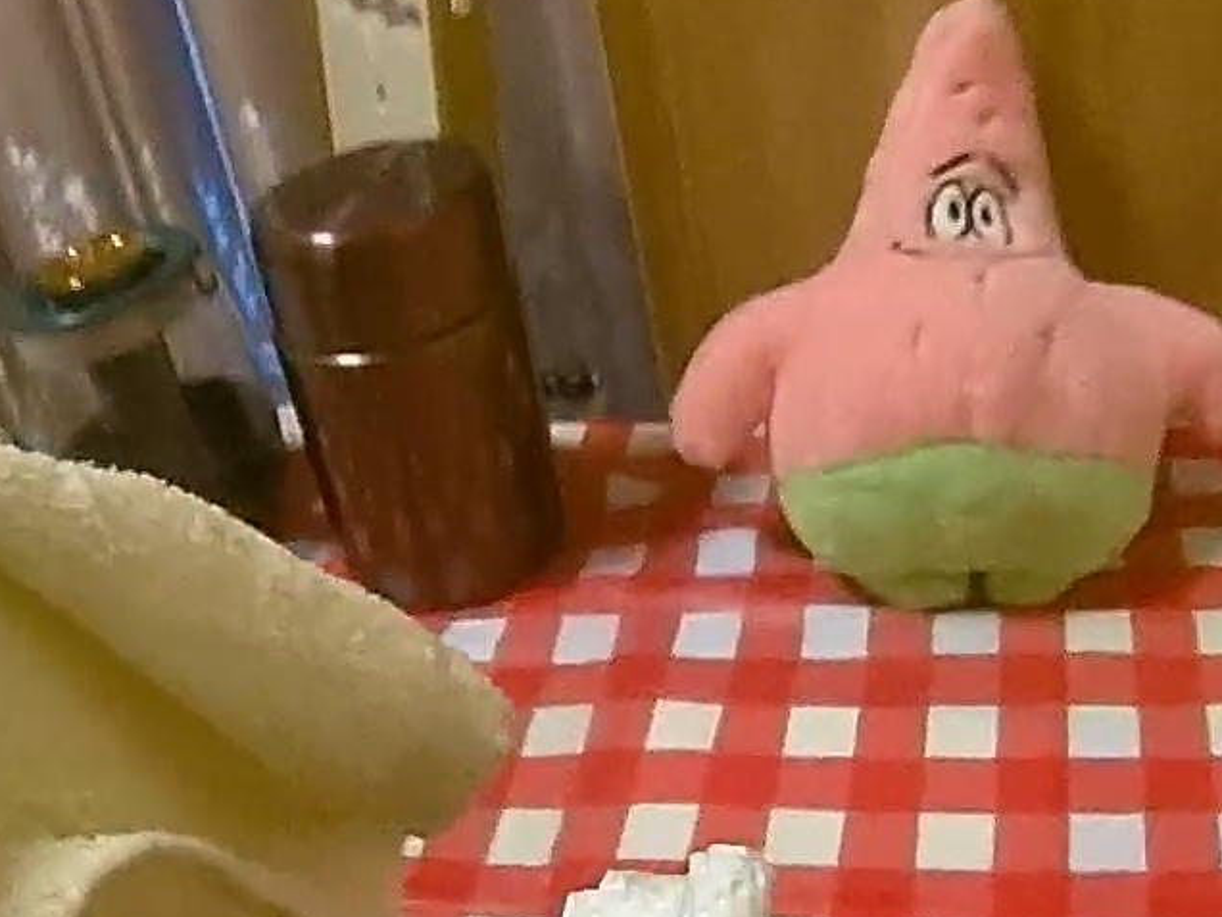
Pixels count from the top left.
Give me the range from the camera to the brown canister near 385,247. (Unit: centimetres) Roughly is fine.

56

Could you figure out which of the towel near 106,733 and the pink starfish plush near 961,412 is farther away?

pink starfish plush

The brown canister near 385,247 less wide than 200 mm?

yes

